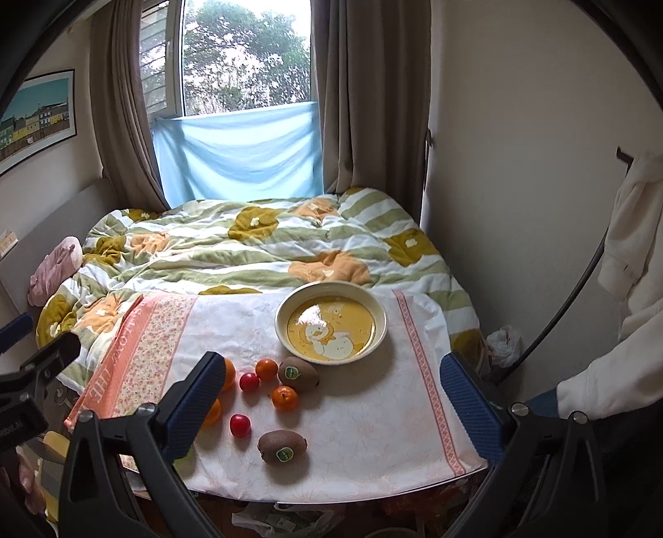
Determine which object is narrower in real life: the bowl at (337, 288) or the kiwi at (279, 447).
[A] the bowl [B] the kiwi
B
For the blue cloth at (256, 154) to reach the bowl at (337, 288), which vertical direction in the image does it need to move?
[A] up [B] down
B
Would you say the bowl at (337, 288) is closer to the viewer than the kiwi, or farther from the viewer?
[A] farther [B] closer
A
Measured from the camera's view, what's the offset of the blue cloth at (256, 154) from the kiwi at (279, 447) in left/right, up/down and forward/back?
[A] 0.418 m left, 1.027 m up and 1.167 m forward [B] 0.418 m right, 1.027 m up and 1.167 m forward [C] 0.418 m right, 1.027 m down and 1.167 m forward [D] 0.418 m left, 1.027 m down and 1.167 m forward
A
